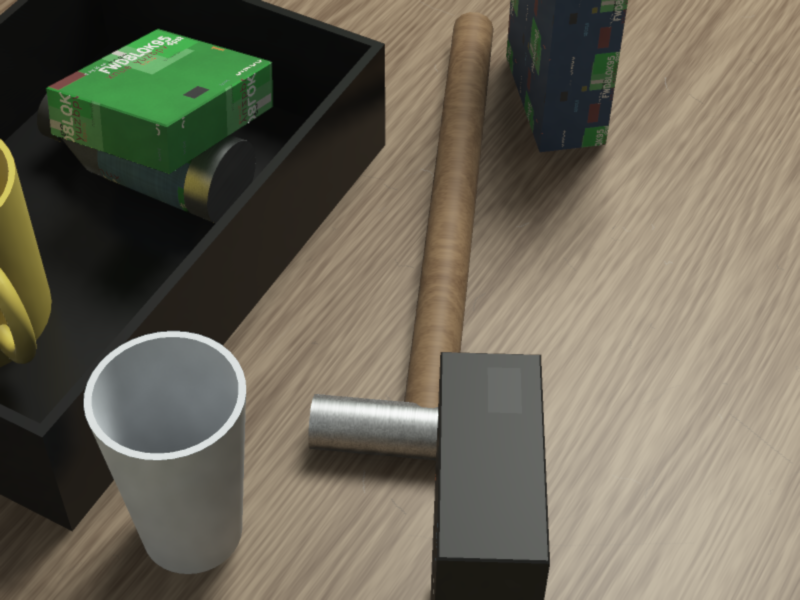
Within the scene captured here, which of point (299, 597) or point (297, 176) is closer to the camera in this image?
point (299, 597)

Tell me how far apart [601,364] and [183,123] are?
24.4 cm

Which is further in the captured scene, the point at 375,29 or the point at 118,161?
the point at 375,29

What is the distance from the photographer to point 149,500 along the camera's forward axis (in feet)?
1.921

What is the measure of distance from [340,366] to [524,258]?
4.87 inches

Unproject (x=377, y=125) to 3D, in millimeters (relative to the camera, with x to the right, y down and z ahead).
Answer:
(-13, -100, 806)

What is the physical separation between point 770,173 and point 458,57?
19.5cm

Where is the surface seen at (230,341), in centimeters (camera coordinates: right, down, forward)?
(-8.8, 2.1, 73.0)

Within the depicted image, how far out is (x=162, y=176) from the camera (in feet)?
2.487

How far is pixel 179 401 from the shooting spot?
2.048 feet

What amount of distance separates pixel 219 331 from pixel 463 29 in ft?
0.870

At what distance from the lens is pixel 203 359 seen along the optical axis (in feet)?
1.975

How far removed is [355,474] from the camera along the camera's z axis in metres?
0.677

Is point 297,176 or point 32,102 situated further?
point 32,102

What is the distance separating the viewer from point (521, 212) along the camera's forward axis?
0.793 metres

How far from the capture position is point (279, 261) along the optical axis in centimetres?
75.3

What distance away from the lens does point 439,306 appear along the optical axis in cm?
71.3
